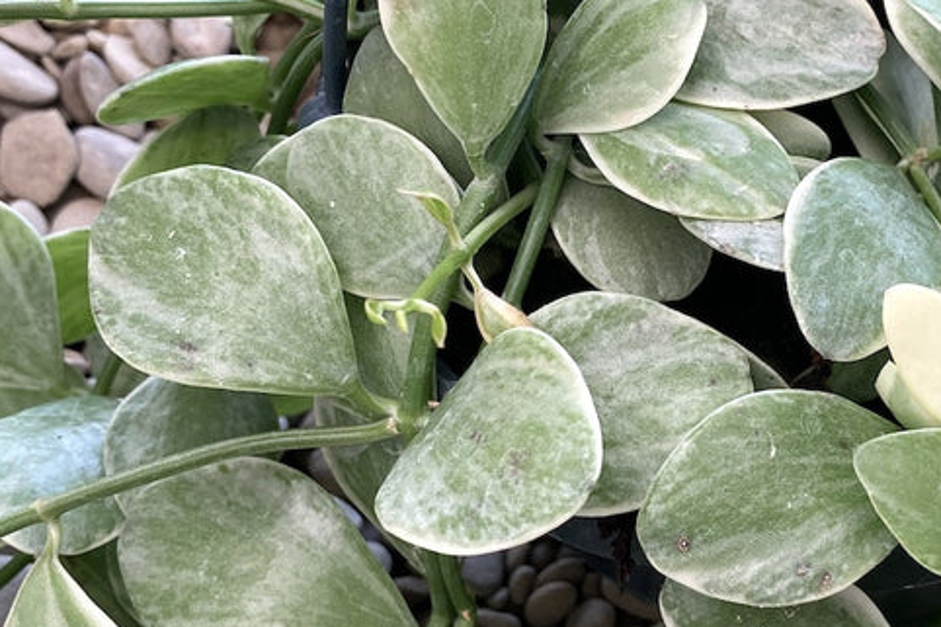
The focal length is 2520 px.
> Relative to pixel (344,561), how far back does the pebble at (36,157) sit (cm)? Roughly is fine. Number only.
18
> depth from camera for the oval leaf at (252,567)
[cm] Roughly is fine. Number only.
43
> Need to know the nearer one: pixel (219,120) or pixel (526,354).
pixel (526,354)
